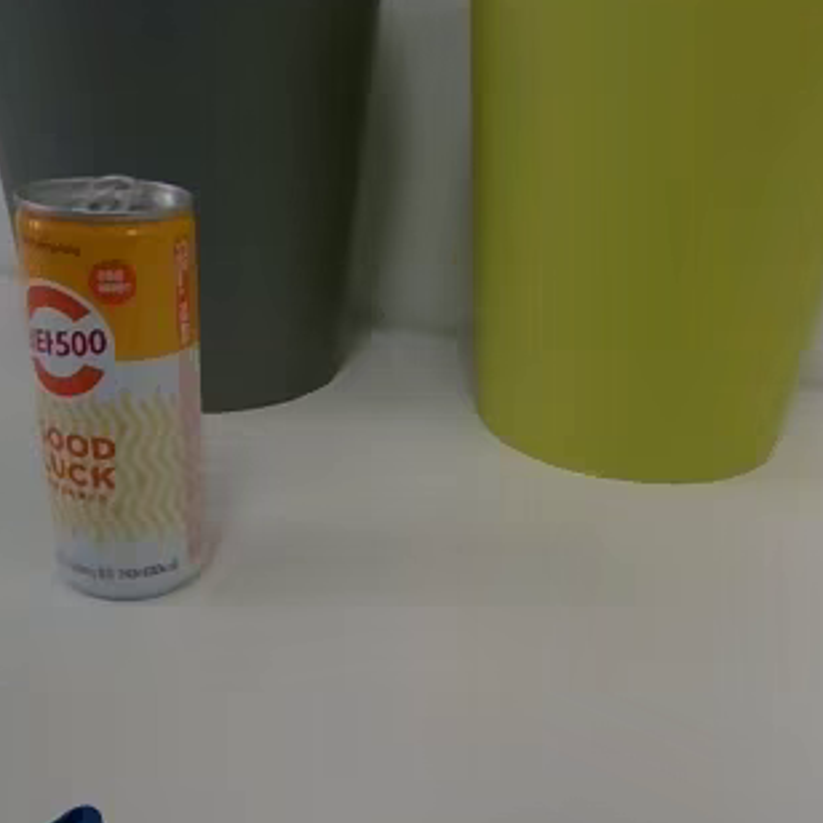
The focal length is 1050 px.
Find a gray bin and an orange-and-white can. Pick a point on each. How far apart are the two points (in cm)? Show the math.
Gray bin: at (156, 116), depth ≈ 43.9 cm
Orange-and-white can: at (110, 386), depth ≈ 32.4 cm
Difference in the image plane ≈ 13.1 cm
Depth difference = 43.9 − 32.4 = 11.5 cm
Straight-line distance = √(difference in the image plane² + depth difference²) = √(13.1² + 11.5²) = 17.4 cm
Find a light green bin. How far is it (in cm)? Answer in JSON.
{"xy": [677, 183], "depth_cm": 41.7}
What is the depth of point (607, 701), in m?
0.340
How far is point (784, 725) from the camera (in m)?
0.337
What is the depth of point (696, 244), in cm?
43.0
